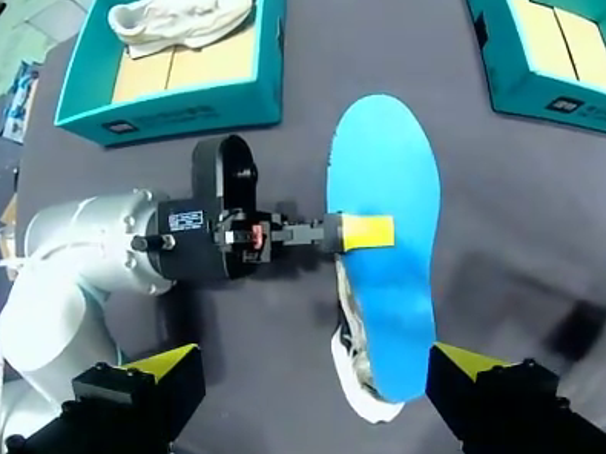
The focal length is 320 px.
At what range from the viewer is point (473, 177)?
1.461ft

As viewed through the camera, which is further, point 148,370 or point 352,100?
point 352,100

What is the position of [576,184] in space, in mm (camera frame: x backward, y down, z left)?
(-412, -76, -470)

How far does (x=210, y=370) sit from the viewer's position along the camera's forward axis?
0.490 m

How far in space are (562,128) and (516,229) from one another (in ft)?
0.720

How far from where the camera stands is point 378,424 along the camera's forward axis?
0.443 meters

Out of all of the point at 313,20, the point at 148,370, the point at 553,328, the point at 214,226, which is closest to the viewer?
the point at 148,370

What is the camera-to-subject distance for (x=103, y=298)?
0.275 metres

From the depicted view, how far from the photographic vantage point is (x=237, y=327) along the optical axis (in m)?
0.488

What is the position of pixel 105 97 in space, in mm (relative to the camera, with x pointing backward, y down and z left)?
(-531, -262, 401)

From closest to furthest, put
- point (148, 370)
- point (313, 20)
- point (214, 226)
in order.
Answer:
point (148, 370) → point (214, 226) → point (313, 20)

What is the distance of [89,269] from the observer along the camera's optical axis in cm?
24.4

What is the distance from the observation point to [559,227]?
415 millimetres

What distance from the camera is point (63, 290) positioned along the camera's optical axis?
8.99 inches

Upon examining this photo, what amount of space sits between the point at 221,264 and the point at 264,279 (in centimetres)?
26.6

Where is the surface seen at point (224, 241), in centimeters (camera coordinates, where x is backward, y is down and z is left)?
(-18.8, 0.8, 4.6)

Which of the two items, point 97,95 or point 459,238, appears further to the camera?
point 97,95

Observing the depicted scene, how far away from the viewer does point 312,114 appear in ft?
1.605

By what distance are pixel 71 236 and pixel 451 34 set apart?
628 mm

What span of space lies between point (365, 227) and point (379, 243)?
0.052 feet

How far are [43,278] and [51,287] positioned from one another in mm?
14

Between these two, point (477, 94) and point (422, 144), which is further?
point (477, 94)

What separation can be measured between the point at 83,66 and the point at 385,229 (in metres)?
0.604
